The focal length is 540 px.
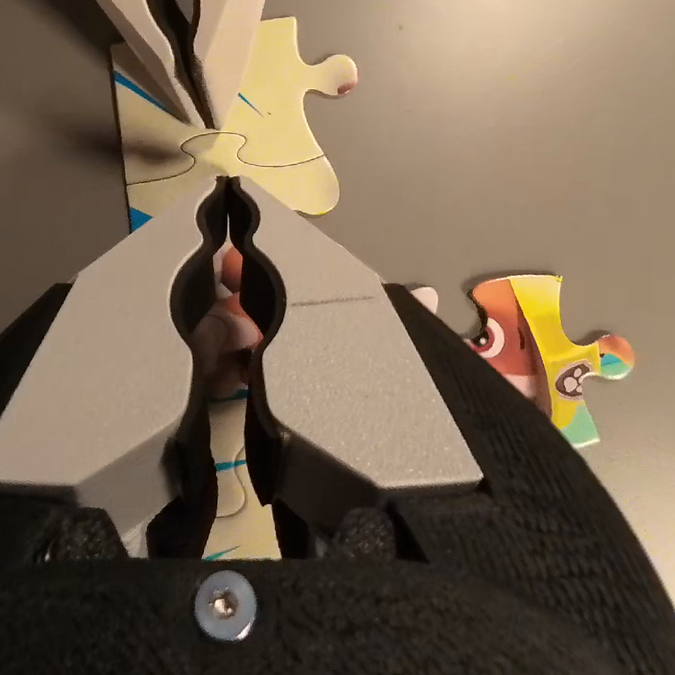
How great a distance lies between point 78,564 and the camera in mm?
55

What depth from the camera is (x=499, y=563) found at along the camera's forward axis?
2.65 inches

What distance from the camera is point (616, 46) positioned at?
0.550 feet

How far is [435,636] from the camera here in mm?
57

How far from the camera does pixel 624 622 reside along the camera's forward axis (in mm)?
66

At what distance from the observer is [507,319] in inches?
6.48

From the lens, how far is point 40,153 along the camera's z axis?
13.8 centimetres

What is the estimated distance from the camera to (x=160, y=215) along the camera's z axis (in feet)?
0.35

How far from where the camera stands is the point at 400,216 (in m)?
0.16
